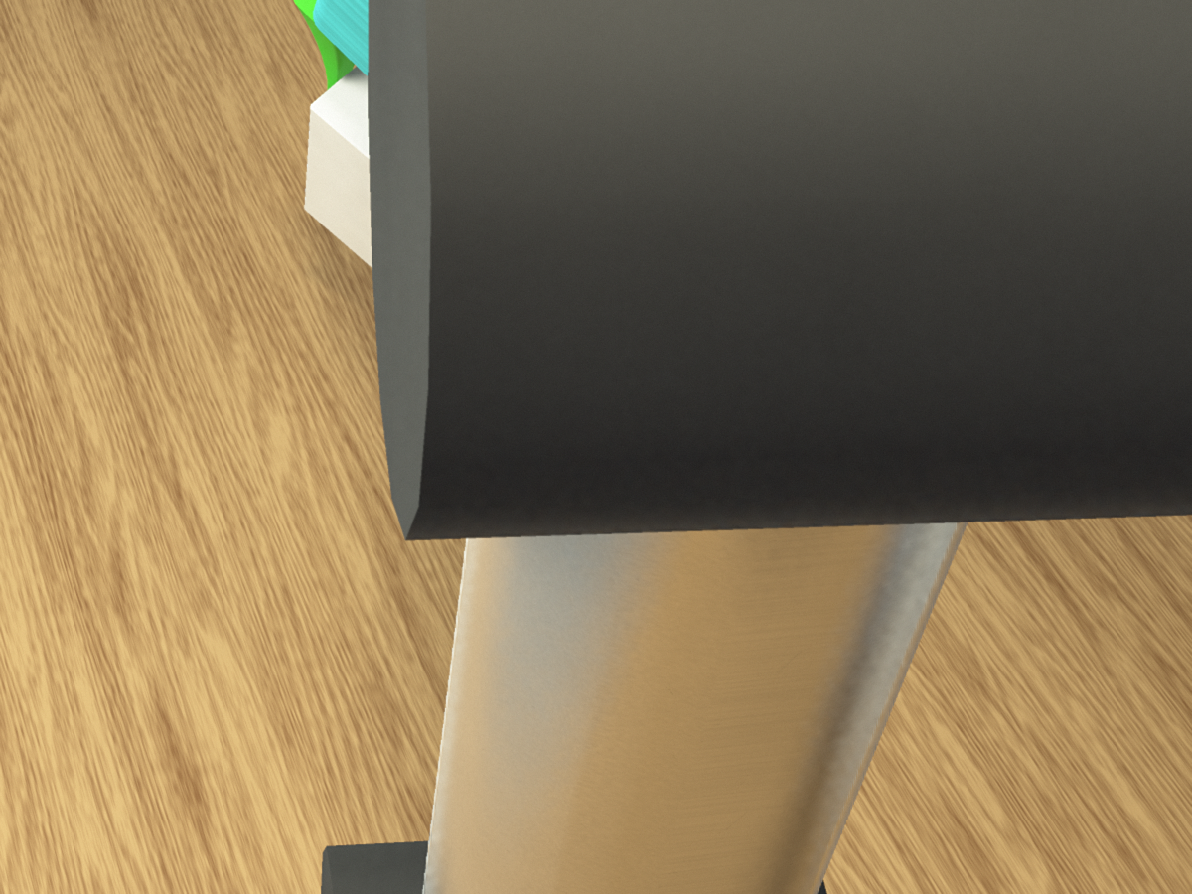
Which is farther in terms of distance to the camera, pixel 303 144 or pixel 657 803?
pixel 303 144

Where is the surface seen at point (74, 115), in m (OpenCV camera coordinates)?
(-0.252, -0.160, 1.242)

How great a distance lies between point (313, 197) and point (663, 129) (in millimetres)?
779

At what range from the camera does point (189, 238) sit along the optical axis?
1.17 m

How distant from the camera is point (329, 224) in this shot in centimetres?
107.7

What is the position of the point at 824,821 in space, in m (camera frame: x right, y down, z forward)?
(0.041, 0.067, 0.460)

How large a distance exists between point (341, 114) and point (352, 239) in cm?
7.6

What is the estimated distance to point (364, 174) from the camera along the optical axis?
1017mm

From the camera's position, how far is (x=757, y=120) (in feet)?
1.00

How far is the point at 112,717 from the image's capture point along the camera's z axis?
922 mm

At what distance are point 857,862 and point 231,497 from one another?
29.7 centimetres

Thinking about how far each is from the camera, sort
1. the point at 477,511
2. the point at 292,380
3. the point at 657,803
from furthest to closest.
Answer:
the point at 292,380, the point at 657,803, the point at 477,511

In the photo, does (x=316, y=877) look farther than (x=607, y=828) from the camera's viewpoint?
Yes

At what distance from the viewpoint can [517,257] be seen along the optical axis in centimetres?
30.3

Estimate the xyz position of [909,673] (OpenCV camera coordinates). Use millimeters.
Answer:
(118, 86, 971)

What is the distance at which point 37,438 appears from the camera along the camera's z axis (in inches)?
41.11

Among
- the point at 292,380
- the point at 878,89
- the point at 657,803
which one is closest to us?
the point at 878,89

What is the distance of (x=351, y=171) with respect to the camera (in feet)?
3.36

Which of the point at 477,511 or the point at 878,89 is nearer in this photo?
the point at 878,89

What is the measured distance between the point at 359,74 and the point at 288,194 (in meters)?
0.19

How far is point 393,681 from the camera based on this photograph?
947mm

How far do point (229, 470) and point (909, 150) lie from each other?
0.75 m

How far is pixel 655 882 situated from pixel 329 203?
0.64m
